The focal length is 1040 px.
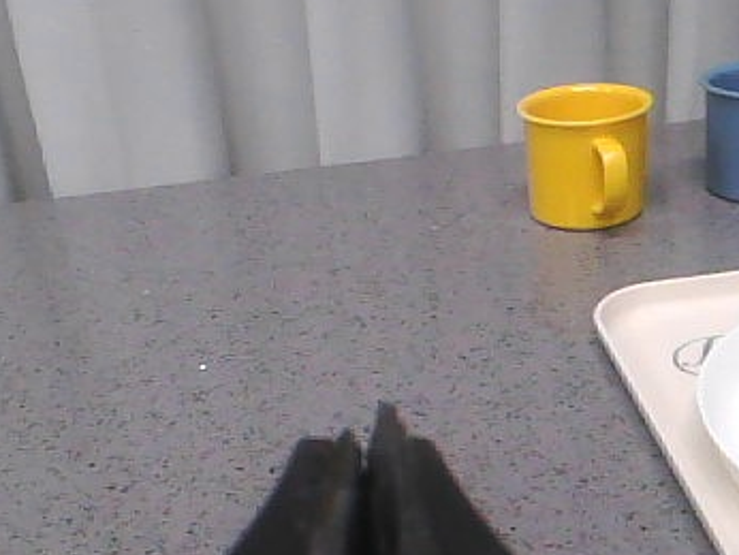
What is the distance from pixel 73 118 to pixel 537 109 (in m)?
0.323

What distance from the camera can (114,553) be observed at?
15.07 inches

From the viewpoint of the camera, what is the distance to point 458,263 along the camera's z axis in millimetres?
580

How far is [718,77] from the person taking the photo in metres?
0.630

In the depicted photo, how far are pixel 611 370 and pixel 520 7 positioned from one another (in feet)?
1.131

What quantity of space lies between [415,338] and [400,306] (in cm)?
3.9

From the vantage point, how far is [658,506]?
1.225ft

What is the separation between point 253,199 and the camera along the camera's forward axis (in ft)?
2.340

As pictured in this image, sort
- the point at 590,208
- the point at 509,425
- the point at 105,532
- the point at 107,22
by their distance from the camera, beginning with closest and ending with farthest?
the point at 105,532 → the point at 509,425 → the point at 590,208 → the point at 107,22

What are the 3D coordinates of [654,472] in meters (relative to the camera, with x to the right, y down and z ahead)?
(0.106, 0.073, 0.391)

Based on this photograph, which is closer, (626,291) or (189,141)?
(626,291)

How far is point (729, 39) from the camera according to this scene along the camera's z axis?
29.29 inches

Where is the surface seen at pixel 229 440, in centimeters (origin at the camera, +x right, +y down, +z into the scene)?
(-5.9, 6.9, 44.2)

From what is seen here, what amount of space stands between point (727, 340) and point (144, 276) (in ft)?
1.089

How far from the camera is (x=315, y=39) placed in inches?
28.44

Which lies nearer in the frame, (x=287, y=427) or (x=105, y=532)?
(x=105, y=532)

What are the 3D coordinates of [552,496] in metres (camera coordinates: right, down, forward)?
(0.067, 0.080, 0.385)

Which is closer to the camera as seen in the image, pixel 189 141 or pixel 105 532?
pixel 105 532

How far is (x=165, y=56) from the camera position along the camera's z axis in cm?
71.7

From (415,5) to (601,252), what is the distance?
25.3 cm

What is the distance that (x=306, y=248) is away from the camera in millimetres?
622

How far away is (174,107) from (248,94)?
0.055m

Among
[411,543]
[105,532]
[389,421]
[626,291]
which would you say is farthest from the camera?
[626,291]
